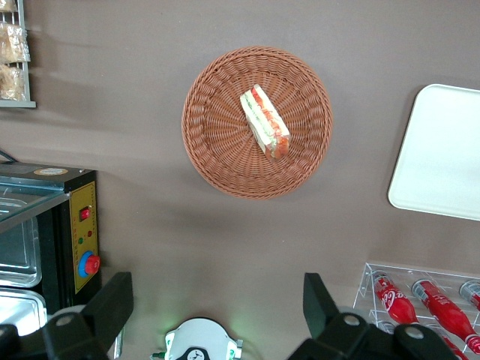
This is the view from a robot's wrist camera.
- Right or left: which way to slide the gripper toward the sandwich seen at column 265, row 121?
- Right.
- The sandwich seen at column 265, row 121: how far in front of the fingers, along the direction the hand points? In cm, please.
- 37.1 centimetres.
- Up or down from the gripper's aim in the wrist cam: how far to the sandwich seen at column 265, row 121? In cm, please.
- Up: 10.3 centimetres.
